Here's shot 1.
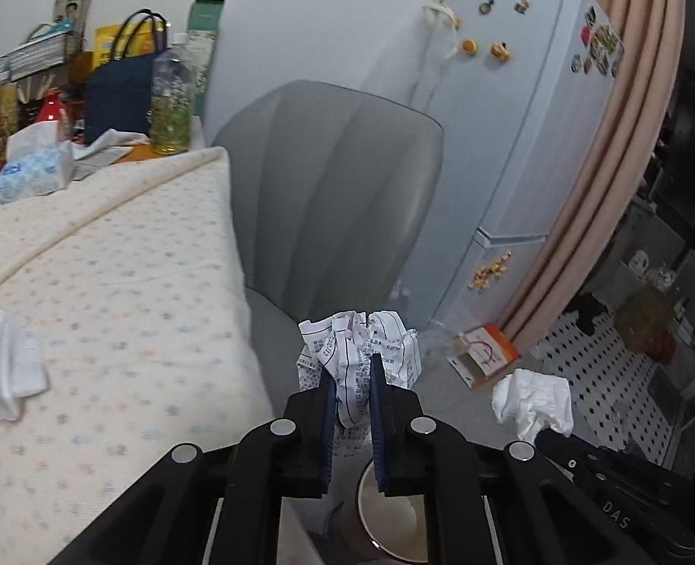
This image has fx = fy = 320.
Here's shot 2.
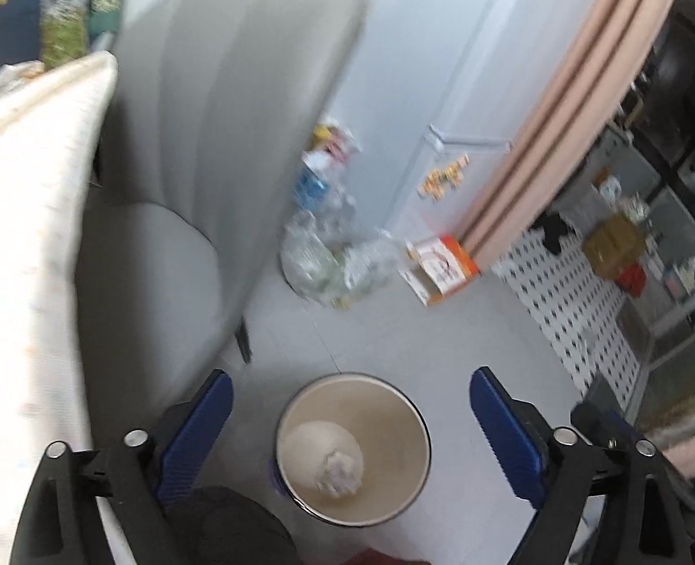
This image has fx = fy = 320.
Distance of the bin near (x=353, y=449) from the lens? 63.4 cm
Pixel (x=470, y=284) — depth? 133.5 cm
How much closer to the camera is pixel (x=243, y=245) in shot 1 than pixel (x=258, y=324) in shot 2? 28.1 cm
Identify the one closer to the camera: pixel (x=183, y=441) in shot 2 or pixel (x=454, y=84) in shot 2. pixel (x=183, y=441) in shot 2
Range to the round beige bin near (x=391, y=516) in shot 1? 59.5 cm
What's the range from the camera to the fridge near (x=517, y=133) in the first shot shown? 73.3 cm
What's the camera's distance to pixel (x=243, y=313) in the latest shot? 48.9 cm
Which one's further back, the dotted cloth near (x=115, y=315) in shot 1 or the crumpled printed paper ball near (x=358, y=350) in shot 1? the dotted cloth
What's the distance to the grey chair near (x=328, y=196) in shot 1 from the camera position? 56.2 cm
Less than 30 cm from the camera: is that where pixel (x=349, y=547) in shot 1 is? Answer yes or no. no
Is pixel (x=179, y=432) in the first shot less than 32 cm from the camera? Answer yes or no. yes
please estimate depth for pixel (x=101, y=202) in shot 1 31.6 cm
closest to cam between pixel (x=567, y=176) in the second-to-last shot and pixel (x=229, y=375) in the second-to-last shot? pixel (x=229, y=375) in the second-to-last shot
